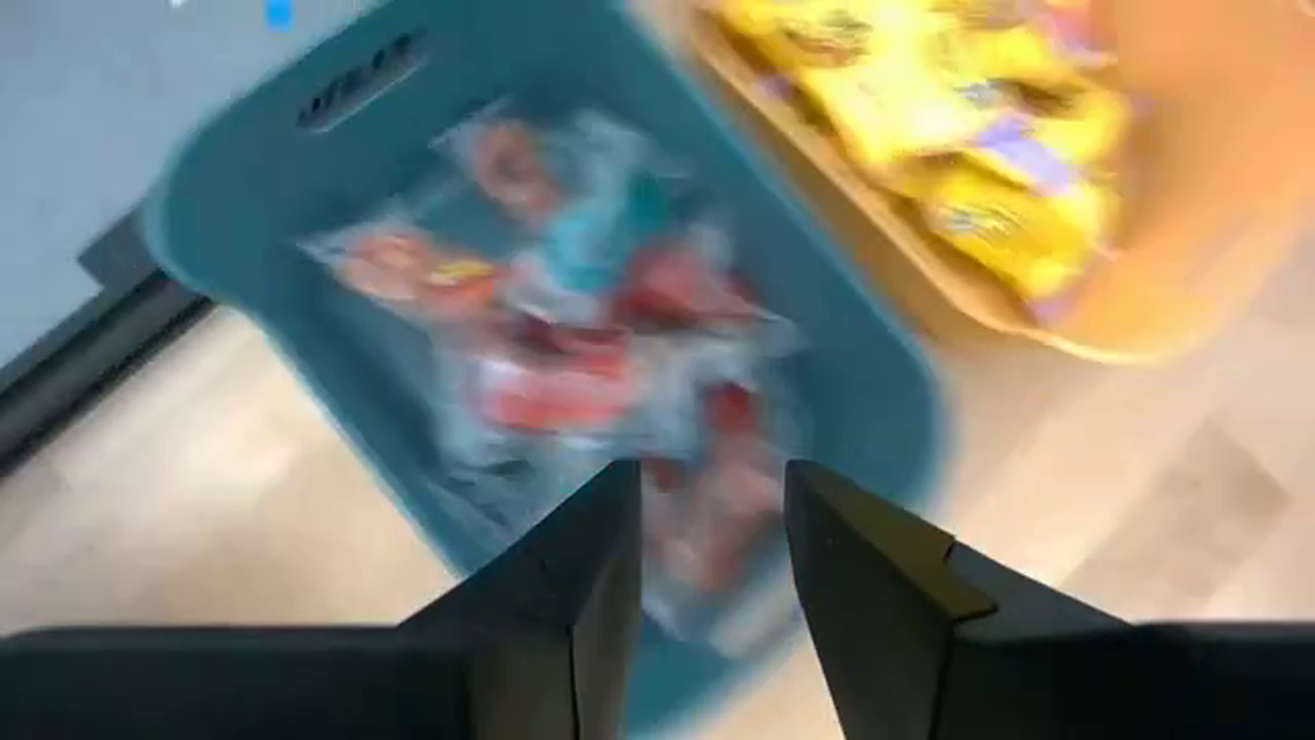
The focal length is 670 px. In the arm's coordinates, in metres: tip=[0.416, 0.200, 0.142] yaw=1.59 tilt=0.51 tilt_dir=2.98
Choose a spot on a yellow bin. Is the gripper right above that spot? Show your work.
Yellow bin: at (1221, 72)
Going straight down, the gripper lands at: (660, 486)
Error right in the picture ≈ 0.196 m
Error up in the picture ≈ 0.143 m
Picture right, in the arm's axes = (cos(yaw), sin(yaw)) = (cos(1.59), sin(1.59)) = (-0.019, 1.000)
Picture up, in the arm's axes = (-sin(yaw), cos(yaw)) = (-1.000, -0.019)
Move = error right × picture right + error up × picture up = 0.196 × (-0.019, 1.000) + 0.143 × (-1.000, -0.019) = (-0.147, 0.193) m
Target = tip + move = (0.416, 0.200) + (-0.147, 0.193) = (0.269, 0.393) m
Length of the move = √((-0.147)² + 0.193²) = 0.243 m
Lined up (within 0.02 m)? 0.243 ≥ 0.02, so no
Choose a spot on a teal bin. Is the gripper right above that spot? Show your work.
Teal bin: at (309, 151)
Going straight down, the gripper lands at: (660, 486)
Error right in the picture ≈ -0.108 m
Error up in the picture ≈ 0.099 m
Picture right, in the arm's axes = (cos(yaw), sin(yaw)) = (cos(1.59), sin(1.59)) = (-0.019, 1.000)
Picture up, in the arm's axes = (-sin(yaw), cos(yaw)) = (-1.000, -0.019)
Move = error right × picture right + error up × picture up = -0.108 × (-0.019, 1.000) + 0.099 × (-1.000, -0.019) = (-0.097, -0.110) m
Target = tip + move = (0.416, 0.200) + (-0.097, -0.110) = (0.319, 0.090) m
Length of the move = √((-0.097)² + (-0.110)²) = 0.147 m
Lined up (within 0.02 m)? 0.147 ≥ 0.02, so no
